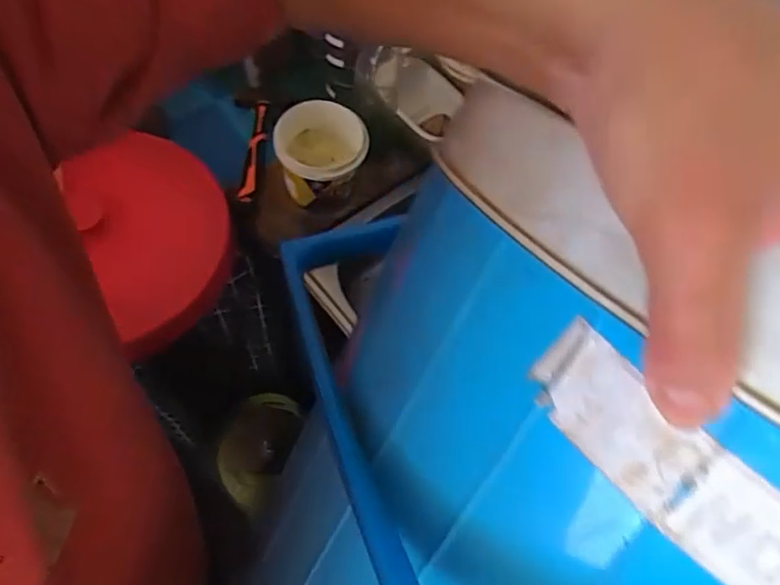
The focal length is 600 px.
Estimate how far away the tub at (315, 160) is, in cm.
93.6
